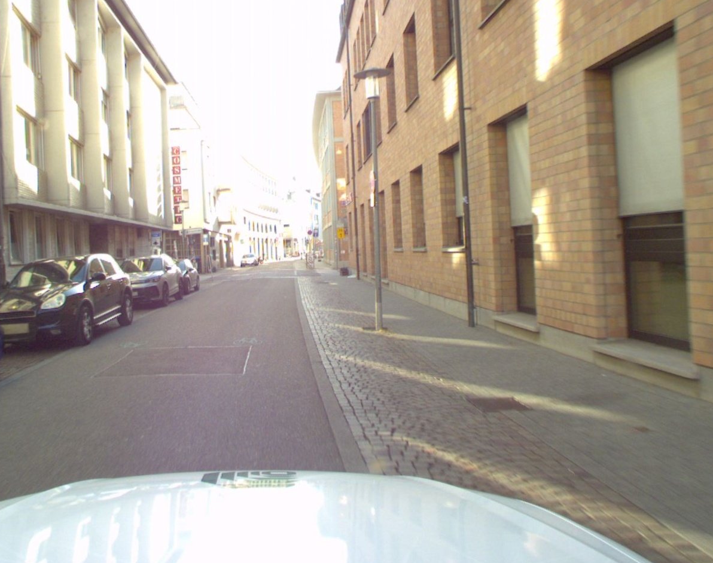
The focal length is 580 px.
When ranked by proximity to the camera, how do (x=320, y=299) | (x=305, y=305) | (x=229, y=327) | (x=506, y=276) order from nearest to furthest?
1. (x=506, y=276)
2. (x=229, y=327)
3. (x=305, y=305)
4. (x=320, y=299)

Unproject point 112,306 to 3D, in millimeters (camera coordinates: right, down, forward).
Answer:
(-5244, 536, 11635)

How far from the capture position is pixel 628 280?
756 centimetres

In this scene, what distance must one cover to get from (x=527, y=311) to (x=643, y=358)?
144 inches

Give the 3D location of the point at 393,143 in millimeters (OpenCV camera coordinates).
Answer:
(964, -4254, 18501)

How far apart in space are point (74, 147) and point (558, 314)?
1719 cm

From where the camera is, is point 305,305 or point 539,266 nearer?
point 539,266

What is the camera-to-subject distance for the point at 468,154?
37.1 feet

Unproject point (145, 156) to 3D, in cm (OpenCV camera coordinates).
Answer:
(-1056, -614, 2715)

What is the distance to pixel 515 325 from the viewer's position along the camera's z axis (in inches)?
387

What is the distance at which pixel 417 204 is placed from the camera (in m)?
16.4

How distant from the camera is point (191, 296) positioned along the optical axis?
20.4 metres

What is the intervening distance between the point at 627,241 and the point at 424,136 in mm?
7618

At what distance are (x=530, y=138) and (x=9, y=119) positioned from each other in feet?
39.3

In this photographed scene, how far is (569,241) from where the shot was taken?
316 inches

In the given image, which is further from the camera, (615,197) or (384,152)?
(384,152)

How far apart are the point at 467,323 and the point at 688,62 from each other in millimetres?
6317

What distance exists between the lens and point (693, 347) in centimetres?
610

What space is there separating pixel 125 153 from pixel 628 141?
21.3 metres

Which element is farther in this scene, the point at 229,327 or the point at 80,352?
the point at 229,327

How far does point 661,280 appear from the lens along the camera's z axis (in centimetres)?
759

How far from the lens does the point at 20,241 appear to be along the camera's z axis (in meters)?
14.6

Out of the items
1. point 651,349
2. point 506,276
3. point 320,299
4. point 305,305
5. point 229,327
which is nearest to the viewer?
point 651,349
